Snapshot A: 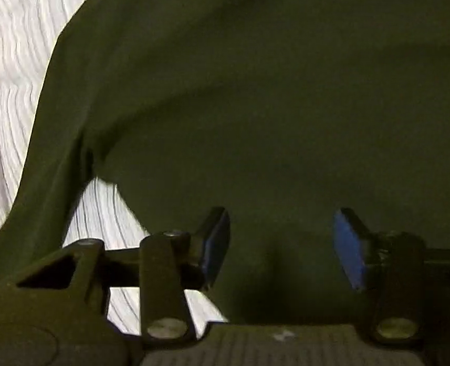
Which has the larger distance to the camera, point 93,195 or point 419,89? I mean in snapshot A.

point 93,195

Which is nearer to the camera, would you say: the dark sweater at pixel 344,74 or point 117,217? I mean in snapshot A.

dark sweater at pixel 344,74

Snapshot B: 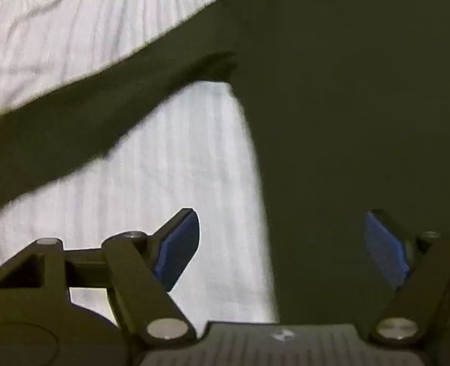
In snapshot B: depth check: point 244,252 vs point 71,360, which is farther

point 244,252

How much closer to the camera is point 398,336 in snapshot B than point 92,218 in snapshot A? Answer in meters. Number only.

0.264

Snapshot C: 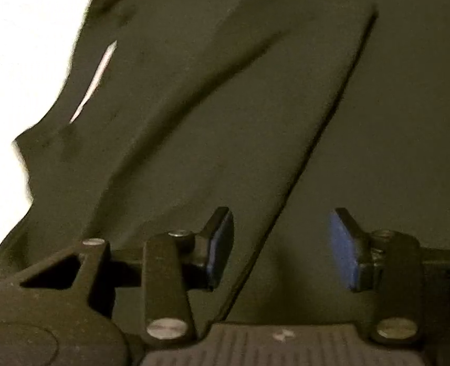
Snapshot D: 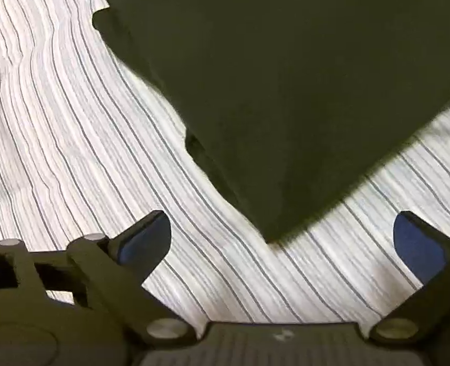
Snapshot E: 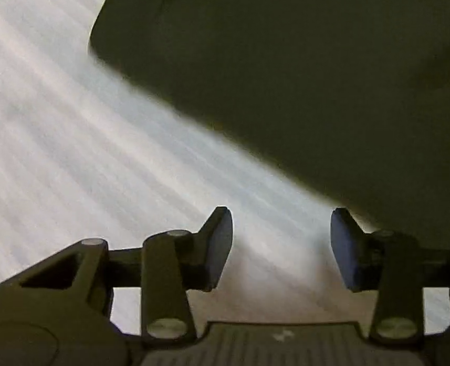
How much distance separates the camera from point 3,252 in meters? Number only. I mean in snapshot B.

0.366

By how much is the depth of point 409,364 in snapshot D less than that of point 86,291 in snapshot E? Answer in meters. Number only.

0.025

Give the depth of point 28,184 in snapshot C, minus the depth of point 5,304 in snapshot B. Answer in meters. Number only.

0.261

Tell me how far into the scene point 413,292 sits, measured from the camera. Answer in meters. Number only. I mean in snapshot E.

0.074

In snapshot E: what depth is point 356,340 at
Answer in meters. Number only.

0.062

